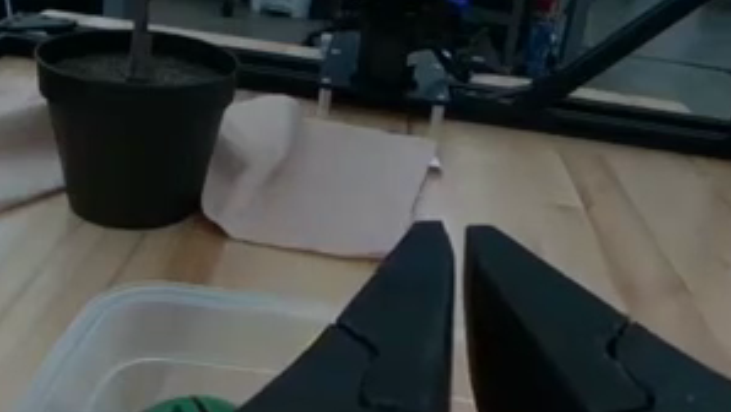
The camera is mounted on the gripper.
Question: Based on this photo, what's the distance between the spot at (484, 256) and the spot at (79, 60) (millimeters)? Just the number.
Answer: 458

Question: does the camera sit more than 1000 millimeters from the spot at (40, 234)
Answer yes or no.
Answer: no

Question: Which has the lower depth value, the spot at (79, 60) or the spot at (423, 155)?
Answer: spot at (79, 60)

